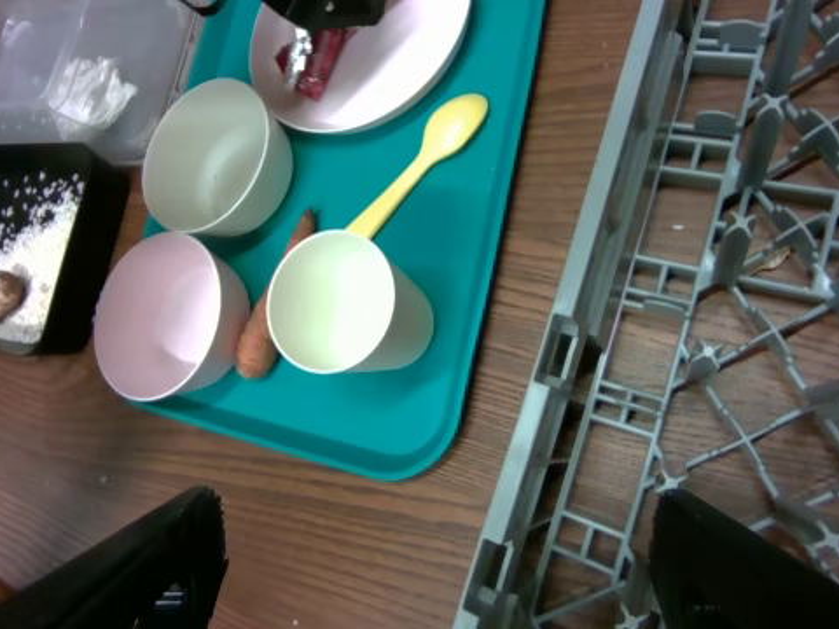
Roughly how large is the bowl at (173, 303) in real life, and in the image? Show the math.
Real size ≈ 11.8 cm
Edges: (144, 400), (196, 239)
Apparent size = √((196 - 144)² + (400 - 239)²) = 169 px
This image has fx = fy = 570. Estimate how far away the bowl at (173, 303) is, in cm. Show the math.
Distance = focal length · real size / apparent size = 570 · 11.8 / 169 = 39.8 cm
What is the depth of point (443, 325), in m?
0.359
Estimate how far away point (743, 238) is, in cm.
23.1
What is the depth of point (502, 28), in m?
0.386
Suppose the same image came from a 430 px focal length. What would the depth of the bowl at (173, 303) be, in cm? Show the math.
Distance = focal length · real size / apparent size = 430 · 11.8 / 169 = 30.0 cm
